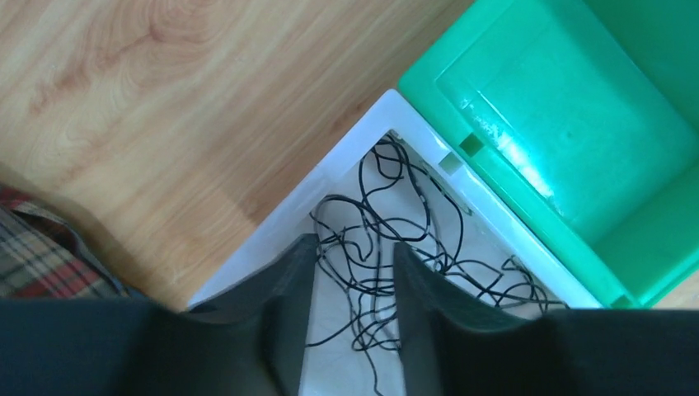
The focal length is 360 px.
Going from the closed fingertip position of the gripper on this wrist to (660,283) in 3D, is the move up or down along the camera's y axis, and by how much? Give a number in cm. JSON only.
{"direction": "down", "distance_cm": 2.2}

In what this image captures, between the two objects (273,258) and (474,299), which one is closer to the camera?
(474,299)

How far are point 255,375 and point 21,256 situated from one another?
0.677 ft

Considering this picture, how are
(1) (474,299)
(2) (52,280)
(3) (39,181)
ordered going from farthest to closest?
(3) (39,181), (2) (52,280), (1) (474,299)

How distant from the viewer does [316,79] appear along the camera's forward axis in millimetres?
201

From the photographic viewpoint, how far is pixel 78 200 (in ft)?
0.719

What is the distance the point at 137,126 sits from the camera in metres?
0.209

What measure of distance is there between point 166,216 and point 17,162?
95 millimetres

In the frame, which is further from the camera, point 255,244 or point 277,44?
point 277,44

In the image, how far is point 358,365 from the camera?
22.8 cm

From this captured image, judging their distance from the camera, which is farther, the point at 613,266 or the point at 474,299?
the point at 613,266

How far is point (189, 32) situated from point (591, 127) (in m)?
0.232

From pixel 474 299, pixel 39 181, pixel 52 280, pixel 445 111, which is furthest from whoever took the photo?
pixel 39 181

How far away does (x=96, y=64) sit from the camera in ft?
0.661

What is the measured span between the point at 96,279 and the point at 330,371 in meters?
0.152

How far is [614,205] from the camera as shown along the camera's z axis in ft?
0.684

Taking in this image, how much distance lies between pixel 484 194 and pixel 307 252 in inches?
2.68

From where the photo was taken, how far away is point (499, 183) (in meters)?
0.131

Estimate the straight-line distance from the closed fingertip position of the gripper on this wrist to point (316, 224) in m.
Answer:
0.067

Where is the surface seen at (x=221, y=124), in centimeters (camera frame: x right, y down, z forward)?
(-7.9, -4.5, 20.7)

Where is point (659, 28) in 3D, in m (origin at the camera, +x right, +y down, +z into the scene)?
(0.140, -0.080, 0.163)

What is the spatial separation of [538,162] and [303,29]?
6.01 inches

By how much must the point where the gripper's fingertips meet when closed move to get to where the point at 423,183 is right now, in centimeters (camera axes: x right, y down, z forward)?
(4.0, -2.9, 5.8)

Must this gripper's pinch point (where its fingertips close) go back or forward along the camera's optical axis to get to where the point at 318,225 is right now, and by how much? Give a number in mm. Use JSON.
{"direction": "forward", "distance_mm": 64}

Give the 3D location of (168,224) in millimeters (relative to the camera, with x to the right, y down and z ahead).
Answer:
(-117, 14, 221)

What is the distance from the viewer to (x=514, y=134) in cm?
20.1

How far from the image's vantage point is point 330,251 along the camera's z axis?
0.217m
